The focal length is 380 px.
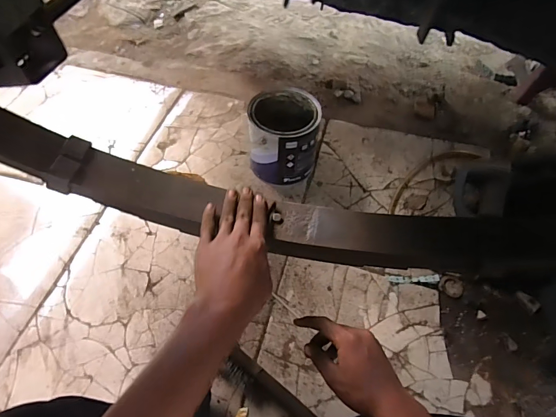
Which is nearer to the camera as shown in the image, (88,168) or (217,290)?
(217,290)

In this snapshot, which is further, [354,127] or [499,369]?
[354,127]

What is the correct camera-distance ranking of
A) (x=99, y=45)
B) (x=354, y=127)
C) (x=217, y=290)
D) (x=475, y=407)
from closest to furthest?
(x=217, y=290) → (x=475, y=407) → (x=354, y=127) → (x=99, y=45)

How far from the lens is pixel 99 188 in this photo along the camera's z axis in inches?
18.65

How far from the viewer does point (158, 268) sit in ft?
2.403

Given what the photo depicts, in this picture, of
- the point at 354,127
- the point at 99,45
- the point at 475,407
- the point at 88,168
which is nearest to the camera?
the point at 88,168

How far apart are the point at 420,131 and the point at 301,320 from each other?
63.6 centimetres

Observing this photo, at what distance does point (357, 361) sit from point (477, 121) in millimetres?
731

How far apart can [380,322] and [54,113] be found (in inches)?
35.58

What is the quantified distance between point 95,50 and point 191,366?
1048mm

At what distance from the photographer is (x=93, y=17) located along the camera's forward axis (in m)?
1.171

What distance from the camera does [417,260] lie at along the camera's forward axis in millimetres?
498

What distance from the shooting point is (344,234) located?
0.503 metres

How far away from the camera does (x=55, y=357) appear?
633 mm

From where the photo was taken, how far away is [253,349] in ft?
2.119

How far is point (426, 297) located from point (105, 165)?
0.589 metres

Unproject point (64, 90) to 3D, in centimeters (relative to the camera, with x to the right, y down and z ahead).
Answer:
(-55.8, -30.9, 100.4)

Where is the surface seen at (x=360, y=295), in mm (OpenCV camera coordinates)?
(154, 161, 708)

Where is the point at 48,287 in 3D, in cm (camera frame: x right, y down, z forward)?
(-41.9, 14.5, 70.1)

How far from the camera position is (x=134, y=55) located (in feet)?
3.532

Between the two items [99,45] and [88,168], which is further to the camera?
[99,45]

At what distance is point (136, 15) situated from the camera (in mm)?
1206

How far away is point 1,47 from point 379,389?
1.642 feet
